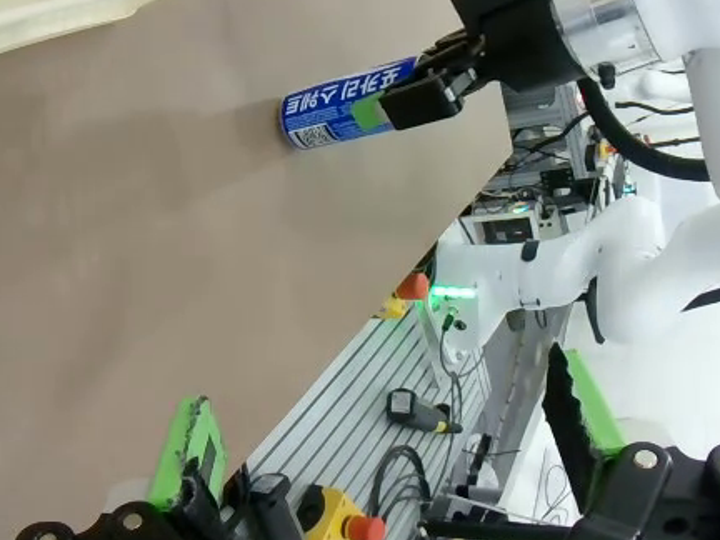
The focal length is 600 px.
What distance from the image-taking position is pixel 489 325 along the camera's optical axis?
3.345ft

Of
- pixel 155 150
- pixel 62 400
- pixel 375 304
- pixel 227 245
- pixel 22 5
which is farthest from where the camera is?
pixel 375 304

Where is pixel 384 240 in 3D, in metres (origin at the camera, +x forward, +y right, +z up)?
(0.651, 0.026, 0.031)

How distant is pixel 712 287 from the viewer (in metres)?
0.786

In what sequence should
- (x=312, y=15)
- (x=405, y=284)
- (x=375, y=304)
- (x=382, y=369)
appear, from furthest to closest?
1. (x=382, y=369)
2. (x=405, y=284)
3. (x=375, y=304)
4. (x=312, y=15)

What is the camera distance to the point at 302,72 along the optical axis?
1.758 feet

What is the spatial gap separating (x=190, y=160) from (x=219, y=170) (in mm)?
30

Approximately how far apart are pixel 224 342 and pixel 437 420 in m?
0.619

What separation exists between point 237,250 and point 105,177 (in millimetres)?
130

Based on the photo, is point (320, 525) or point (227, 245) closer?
point (227, 245)

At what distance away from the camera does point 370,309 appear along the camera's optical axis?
62.3 cm

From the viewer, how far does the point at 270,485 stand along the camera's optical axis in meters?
0.639

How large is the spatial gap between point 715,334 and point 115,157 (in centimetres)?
391.1

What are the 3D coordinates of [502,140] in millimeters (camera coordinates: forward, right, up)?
(1017, 249, 223)

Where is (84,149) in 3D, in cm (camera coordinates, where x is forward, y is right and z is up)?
(34.0, -17.0, 7.3)

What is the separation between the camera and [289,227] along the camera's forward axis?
513 millimetres

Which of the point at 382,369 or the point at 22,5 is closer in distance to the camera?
the point at 22,5

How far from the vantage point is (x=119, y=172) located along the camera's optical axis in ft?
1.196

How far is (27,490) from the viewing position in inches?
11.64

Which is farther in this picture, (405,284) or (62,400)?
(405,284)

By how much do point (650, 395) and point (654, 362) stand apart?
0.947 feet

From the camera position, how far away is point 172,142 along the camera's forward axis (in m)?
0.404

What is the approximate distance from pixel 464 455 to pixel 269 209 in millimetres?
847
